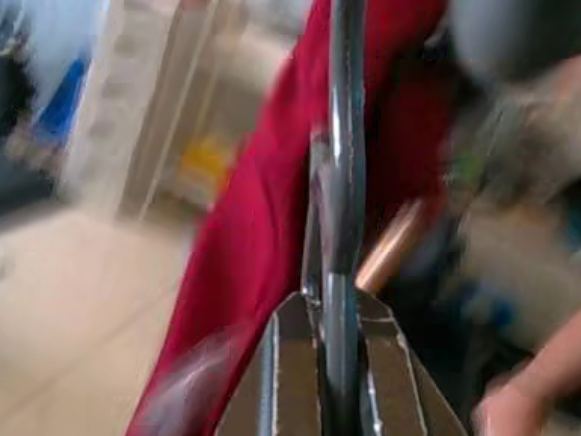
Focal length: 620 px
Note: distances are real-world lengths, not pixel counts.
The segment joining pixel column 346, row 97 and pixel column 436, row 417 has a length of 2 in.
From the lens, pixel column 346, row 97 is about 3 in away.
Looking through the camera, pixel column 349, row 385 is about 3 in away.
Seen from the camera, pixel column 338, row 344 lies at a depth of 3 in.
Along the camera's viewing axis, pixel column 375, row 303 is 3 in out.
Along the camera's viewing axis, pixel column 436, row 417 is 3 in out.
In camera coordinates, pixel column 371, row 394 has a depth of 3 in.
